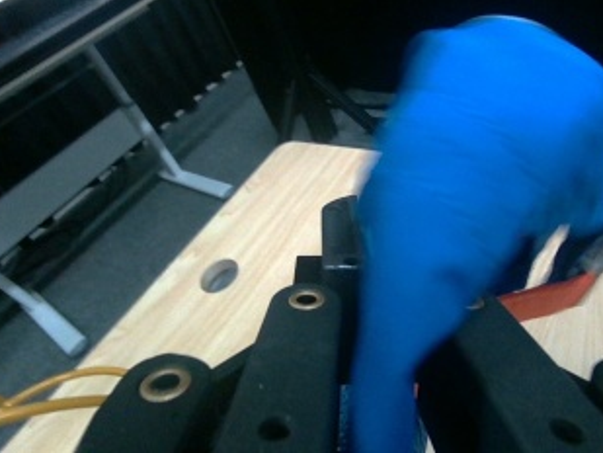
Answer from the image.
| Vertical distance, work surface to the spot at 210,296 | 0 millimeters. |
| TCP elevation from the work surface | 260 millimeters. |
